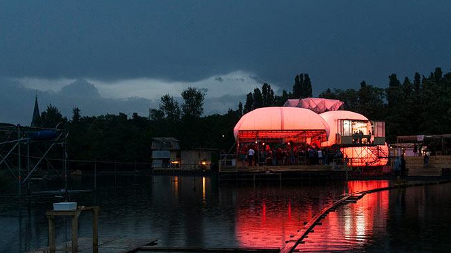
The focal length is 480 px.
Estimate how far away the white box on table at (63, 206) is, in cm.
757.4
